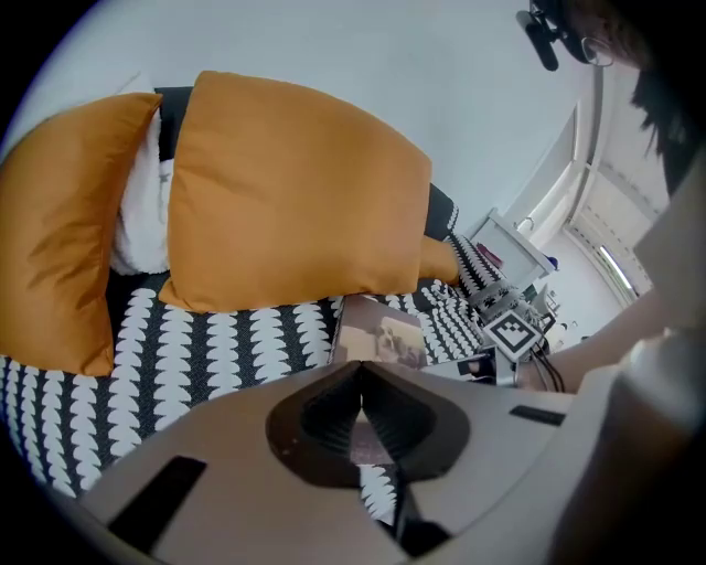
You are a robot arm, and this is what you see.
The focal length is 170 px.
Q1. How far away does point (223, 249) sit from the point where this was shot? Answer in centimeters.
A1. 17.4 cm

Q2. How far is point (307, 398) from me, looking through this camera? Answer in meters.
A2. 0.063 m

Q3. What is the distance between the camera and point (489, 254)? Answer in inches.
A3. 22.4 in

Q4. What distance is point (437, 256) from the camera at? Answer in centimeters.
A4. 52.3 cm

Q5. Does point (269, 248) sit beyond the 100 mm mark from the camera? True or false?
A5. true

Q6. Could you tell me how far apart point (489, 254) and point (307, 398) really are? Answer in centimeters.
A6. 77.7 cm

